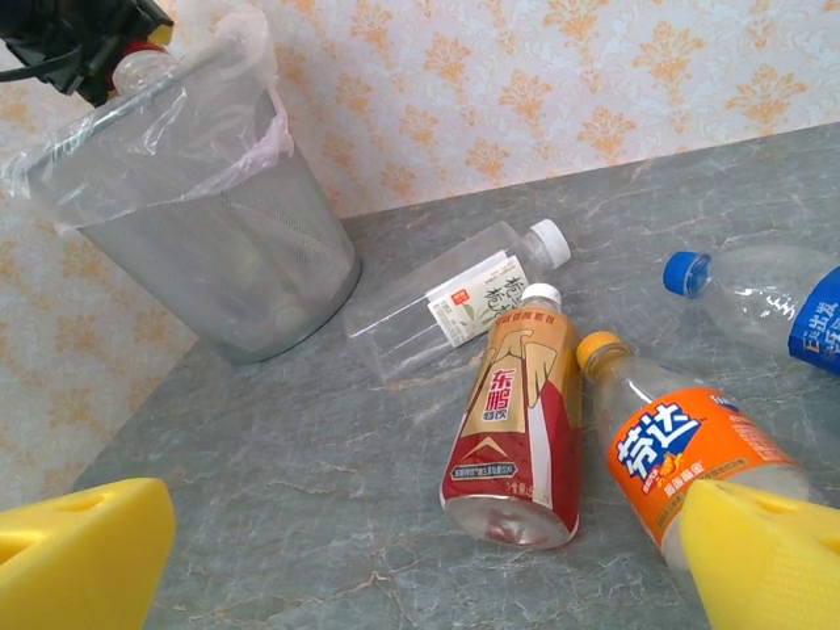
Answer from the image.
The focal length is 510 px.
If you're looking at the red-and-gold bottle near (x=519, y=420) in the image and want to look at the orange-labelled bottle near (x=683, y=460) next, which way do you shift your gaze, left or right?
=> right
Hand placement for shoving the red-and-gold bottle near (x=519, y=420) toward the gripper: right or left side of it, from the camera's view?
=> right
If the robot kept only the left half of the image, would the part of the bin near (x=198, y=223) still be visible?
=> yes
